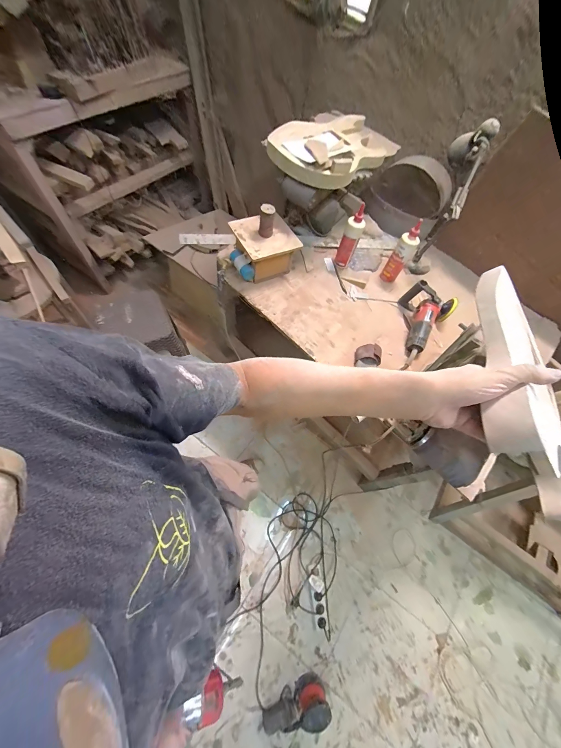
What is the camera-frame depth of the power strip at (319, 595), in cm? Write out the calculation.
Opposite edges: (314, 568), (325, 632)
True span parallel to the image plane ≈ 28.4 cm
Span in the image = √((325 − 314)² + (632 − 568)²) = 65 px
Focal length ≈ 270 px
Depth = focal length × true span ÷ span in the image = 270 × 28.4 ÷ 65 = 118.0 cm
